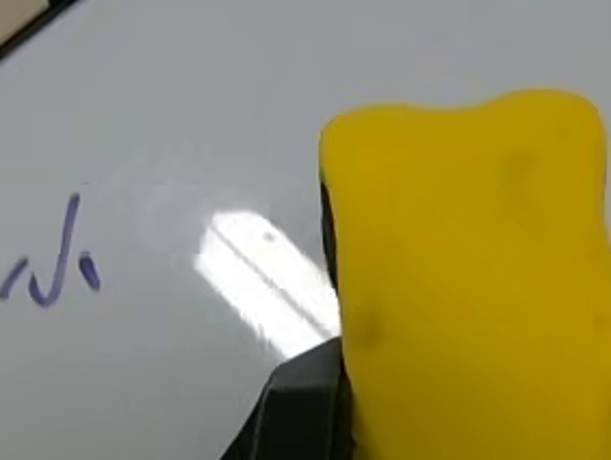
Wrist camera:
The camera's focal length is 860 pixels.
Please determine how far apart the eraser at (492, 419) and pixel (109, 289) are. Use a full sentence.
Measured point to point, the eraser at (492, 419) and pixel (109, 289) are 113 mm apart.
How far off is pixel (9, 265) from pixel (577, 250)? Use a full sentence.
The Euclidean distance from pixel (577, 250) to pixel (9, 265) measures 130 mm.
Which is the more distant of the eraser at (492, 419) and pixel (525, 111)? Use a full sentence.
Between the eraser at (492, 419) and pixel (525, 111), the more distant from the lens is pixel (525, 111).
I'm trying to figure out if pixel (339, 441) or pixel (367, 181) is closer to the camera. Which? Use a full sentence.
Looking at pixel (339, 441) and pixel (367, 181), what sits nearer the lens is pixel (339, 441).
In terms of distance to the camera, which is greater: pixel (9, 265) or pixel (330, 228)? Use a full sentence.
Of pixel (9, 265) and pixel (330, 228), the more remote from the camera is pixel (9, 265).
How much farther off is pixel (109, 289) than pixel (577, 250)? Use a full sentence.
Seen from the camera, pixel (109, 289) lies further off than pixel (577, 250) by about 86 mm.
